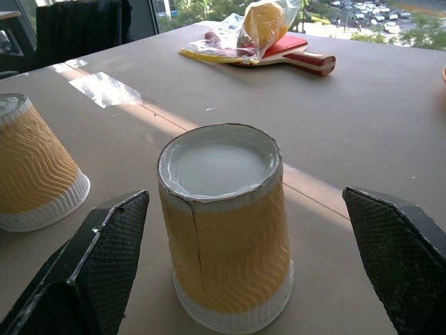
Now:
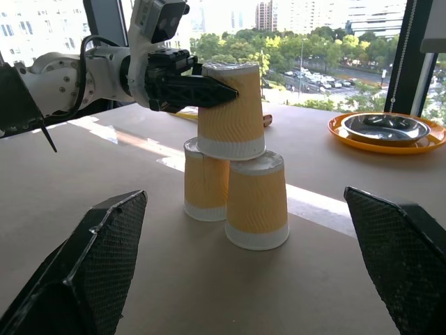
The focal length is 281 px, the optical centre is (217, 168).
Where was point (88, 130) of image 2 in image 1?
[67, 80]
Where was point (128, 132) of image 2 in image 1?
[118, 85]
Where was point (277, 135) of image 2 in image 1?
[343, 92]
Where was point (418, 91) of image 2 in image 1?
out of view
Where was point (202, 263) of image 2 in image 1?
out of view
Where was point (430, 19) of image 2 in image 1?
out of view
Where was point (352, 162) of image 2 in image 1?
out of view
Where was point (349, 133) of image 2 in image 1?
out of view
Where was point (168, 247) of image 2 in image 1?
out of view
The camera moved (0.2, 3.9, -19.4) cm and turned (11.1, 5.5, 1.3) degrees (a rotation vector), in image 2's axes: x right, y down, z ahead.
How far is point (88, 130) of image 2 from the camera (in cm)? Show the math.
Same point in image 1: (67, 80)
Lens distortion: small
With the camera's turn undone = (67, 80) rotated by (-11.1, -5.5, -1.3) degrees = (36, 137)
Shift in x = 36 - 88 = -52 px
Pixels from centre = 36 - 217 = -181 px
Depth = (focal length · move right - pixels from centre · move ahead) / shift = (281 · 0.2 - (-181) · (-19.4)) / (-52) = (56.2 - 3511.4) / (-52) = -3455.2 / (-52) = 66.4 cm
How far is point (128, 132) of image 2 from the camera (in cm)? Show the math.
Same point in image 1: (118, 85)
Lens distortion: small
With the camera's turn undone = (118, 85) rotated by (-11.1, -5.5, -1.3) degrees = (90, 142)
Shift in x = 90 - 128 = -38 px
Pixels from centre = 90 - 217 = -127 px
Depth = (focal length · move right - pixels from centre · move ahead) / shift = (281 · 0.2 - (-127) · (-19.4)) / (-38) = (56.2 - 2463.8) / (-38) = -2407.6 / (-38) = 63.4 cm
